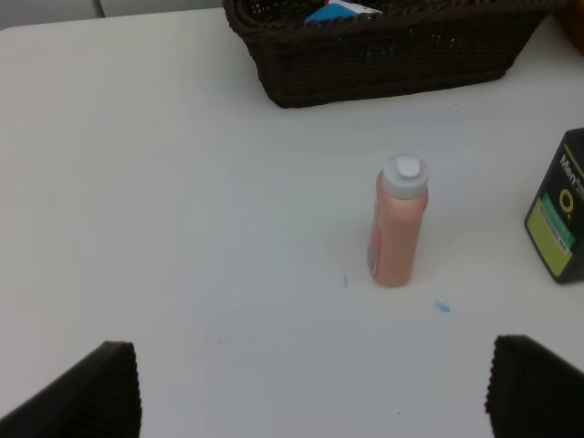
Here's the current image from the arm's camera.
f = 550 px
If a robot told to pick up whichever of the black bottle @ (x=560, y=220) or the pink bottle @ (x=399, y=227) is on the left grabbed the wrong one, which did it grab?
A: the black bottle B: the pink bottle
A
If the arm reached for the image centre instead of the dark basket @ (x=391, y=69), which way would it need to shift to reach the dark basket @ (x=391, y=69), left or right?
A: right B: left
A
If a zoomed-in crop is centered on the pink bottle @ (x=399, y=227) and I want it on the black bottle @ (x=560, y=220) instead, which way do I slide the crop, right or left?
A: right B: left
A
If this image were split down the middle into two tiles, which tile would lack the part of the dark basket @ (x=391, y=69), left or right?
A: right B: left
B
